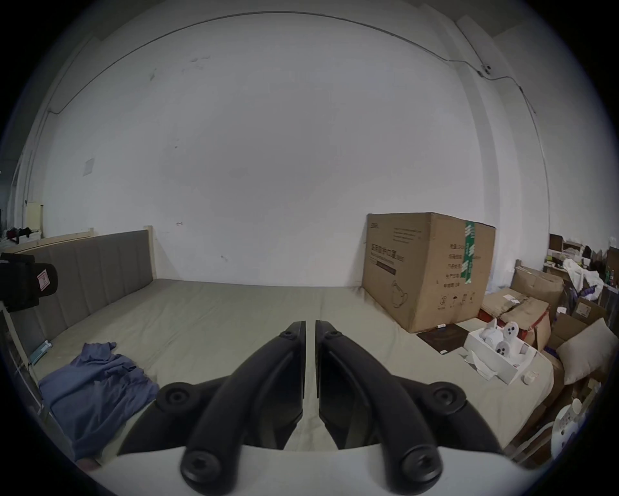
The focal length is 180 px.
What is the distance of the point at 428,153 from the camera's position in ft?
3.647

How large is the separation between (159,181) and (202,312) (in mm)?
977

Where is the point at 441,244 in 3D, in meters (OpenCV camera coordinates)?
(0.507, -0.015, 0.589)

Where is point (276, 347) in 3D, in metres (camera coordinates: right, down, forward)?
(-0.016, 0.047, 0.078)

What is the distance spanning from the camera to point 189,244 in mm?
1048

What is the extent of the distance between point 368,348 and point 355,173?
997mm

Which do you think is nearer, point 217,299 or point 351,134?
point 217,299

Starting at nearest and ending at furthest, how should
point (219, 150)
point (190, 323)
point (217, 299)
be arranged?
point (190, 323) < point (217, 299) < point (219, 150)

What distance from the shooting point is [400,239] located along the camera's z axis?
2.577 ft

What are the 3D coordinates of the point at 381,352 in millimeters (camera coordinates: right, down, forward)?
(244, 353, 529)

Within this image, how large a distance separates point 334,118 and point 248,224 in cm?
90.5

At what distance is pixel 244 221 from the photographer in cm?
107.4

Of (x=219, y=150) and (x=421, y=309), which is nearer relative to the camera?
(x=421, y=309)

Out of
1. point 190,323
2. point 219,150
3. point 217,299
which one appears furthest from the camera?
point 219,150

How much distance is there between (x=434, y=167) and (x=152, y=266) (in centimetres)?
223.9

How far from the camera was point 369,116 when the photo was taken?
102.9 centimetres

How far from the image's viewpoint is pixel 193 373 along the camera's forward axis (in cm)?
36.5

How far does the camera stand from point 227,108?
3.035 ft

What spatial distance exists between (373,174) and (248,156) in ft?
2.671

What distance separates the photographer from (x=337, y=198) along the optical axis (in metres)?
1.120

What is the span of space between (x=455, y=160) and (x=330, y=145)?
45.05 inches

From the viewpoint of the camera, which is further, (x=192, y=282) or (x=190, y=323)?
(x=192, y=282)

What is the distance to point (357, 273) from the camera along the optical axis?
1.215 meters
